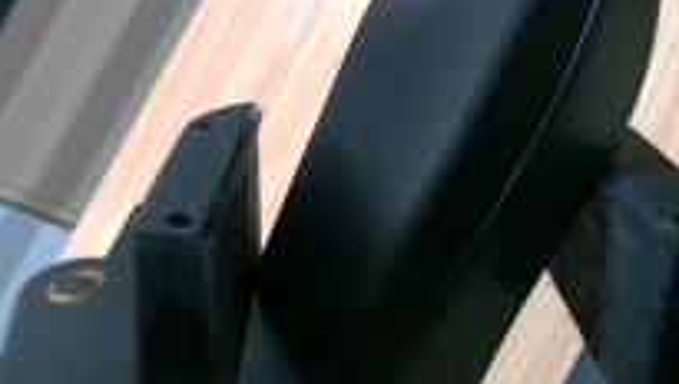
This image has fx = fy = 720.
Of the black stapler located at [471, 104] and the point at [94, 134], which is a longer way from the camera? the point at [94, 134]
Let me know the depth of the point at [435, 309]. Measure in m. 0.076 m
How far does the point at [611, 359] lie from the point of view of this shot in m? 0.085 m
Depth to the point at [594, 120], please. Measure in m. 0.076 m
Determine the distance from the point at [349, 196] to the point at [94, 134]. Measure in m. 1.510 m
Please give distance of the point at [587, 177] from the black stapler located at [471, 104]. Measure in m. 0.017 m
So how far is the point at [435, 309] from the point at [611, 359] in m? 0.024 m
